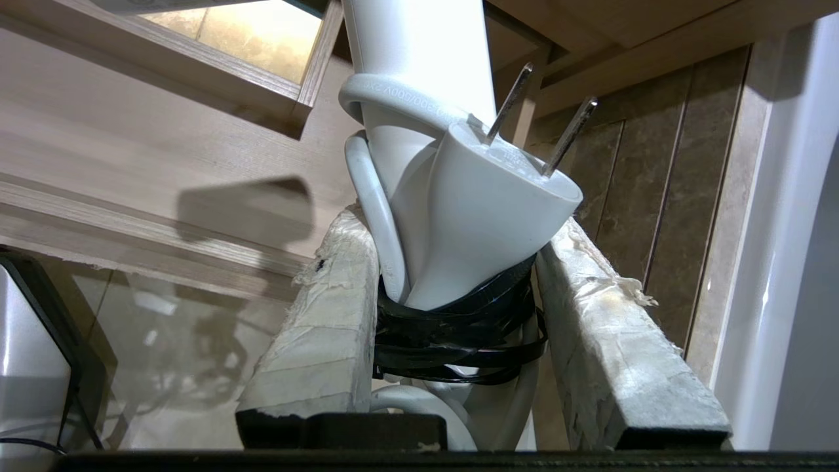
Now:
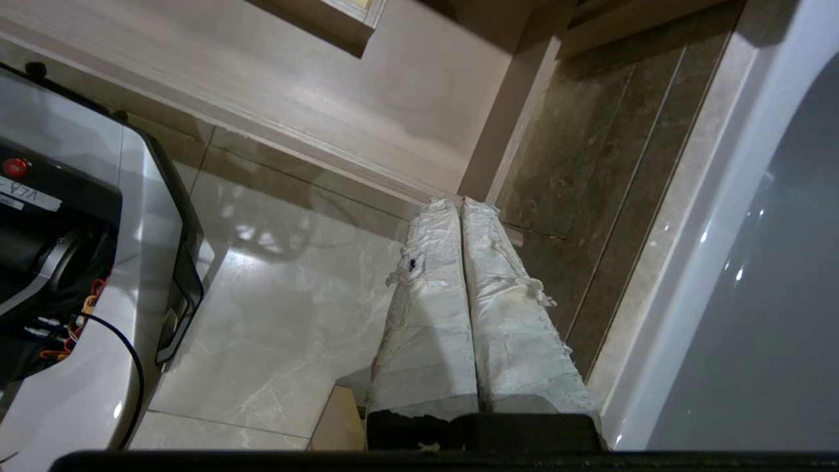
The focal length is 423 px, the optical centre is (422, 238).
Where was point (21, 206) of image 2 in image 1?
out of view
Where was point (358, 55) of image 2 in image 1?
[295, 136]
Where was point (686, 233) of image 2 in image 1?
[733, 331]
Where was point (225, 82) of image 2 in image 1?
[122, 183]
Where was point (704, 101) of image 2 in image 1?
[726, 168]
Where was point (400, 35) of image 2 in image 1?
[346, 109]
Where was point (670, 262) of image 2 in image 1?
[721, 374]
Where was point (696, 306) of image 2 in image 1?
[763, 429]
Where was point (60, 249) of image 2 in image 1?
out of view
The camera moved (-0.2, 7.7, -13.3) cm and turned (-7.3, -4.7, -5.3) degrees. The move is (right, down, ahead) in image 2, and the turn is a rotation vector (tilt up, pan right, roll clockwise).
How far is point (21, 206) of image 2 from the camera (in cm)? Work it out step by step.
Match in image 1: out of view, so can't triangulate
Depth ≈ 60.0 cm
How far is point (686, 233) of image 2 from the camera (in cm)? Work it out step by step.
Match in image 1: (733, 331)
Lens distortion: small
With the camera's turn undone = (733, 331) rotated by (7.3, 4.7, 5.3) degrees = (773, 311)
Parallax in x = 773 - 686 = 87 px
Pixels from centre = 773 - 422 = 351 px
Depth = (focal length · move right - pixels from centre · move ahead) / parallax = (423 · (-0.2) - 351 · (-13.3)) / 87 = (-84.6 - (-4668.3)) / 87 = 4583.7 / 87 = 52.7 cm
